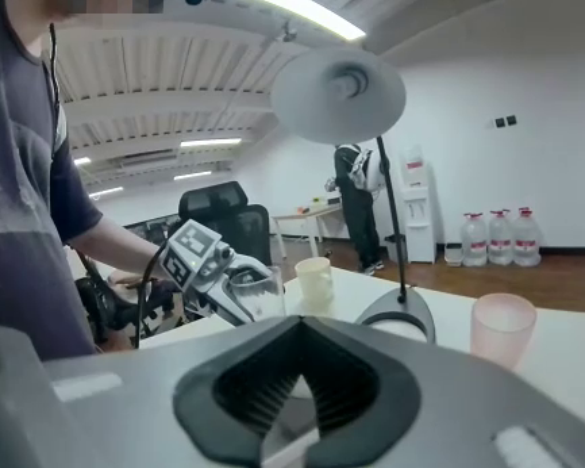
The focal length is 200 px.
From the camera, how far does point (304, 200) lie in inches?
152.97

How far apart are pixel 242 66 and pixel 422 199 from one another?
290.5cm

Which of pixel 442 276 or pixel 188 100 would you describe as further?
pixel 188 100

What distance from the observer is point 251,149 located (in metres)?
4.854

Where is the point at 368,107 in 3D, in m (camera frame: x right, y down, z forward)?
(0.084, -0.140, 0.192)

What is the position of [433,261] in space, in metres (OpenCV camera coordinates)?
(1.555, 0.333, 1.975)

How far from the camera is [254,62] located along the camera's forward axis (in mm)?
1976

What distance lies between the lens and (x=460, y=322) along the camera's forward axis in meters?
0.278

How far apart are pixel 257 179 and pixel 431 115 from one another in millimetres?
4043

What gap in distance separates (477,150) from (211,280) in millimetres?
2505

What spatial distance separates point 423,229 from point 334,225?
1.774 m

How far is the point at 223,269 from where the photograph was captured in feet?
1.096

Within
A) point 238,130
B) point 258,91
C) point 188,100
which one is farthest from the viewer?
point 238,130

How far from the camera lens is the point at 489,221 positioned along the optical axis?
4.977 ft

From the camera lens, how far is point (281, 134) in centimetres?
390.3

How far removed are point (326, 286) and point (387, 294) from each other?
0.140 meters

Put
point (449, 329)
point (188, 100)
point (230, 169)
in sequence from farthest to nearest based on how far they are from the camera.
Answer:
point (230, 169), point (188, 100), point (449, 329)

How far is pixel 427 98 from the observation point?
1.697m

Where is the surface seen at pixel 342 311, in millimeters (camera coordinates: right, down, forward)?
(107, 171, 425)

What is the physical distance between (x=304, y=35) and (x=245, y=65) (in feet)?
3.305

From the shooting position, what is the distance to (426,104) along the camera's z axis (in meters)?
1.737

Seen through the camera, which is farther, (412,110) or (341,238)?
(341,238)

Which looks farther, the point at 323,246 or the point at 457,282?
the point at 323,246
